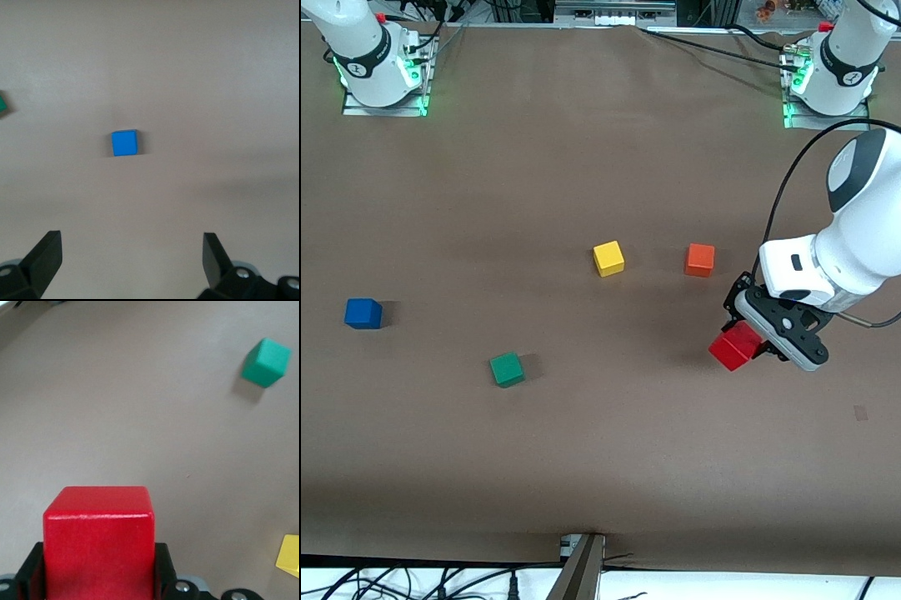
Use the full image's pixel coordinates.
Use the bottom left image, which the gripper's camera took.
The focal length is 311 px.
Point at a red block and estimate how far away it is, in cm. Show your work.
Position in the image: (99, 550)
Edge pixels: (43, 551), (154, 551)
Size in pixels = 154 - 43 = 111 px
True size ≈ 5.0 cm
Distance from the camera = focal length · true size / size in pixels = 311 · 5.0 / 111 = 14.0 cm
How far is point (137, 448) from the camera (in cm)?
44.9
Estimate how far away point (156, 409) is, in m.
0.47
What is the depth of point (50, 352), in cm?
46.3
